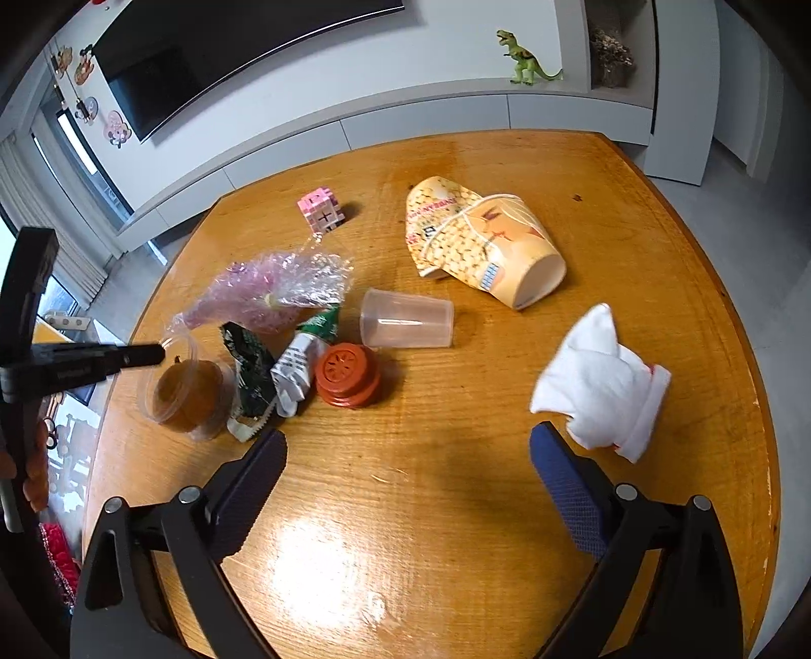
To move the white cloth at (595, 380) onto the spot where the cup at (393, 319) is, which way and how far in camera left/right, up/down and forward/back?
[A] right 10.7cm, down 3.4cm and forward 5.0cm
[B] left 10.7cm, down 3.4cm and forward 5.0cm
[C] left 10.7cm, up 3.4cm and forward 5.0cm
[D] right 10.7cm, up 3.4cm and forward 5.0cm
C
Is the cup narrower than 4.7cm or not?
[A] Yes
[B] No
A
